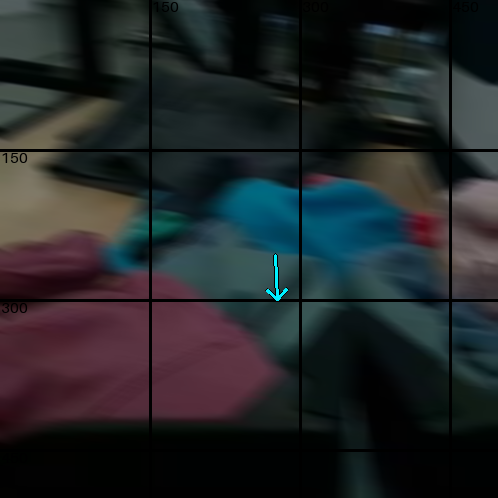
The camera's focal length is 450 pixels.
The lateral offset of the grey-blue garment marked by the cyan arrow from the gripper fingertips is 2.1 cm to the left.
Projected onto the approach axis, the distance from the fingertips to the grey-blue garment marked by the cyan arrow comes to 5.3 cm.
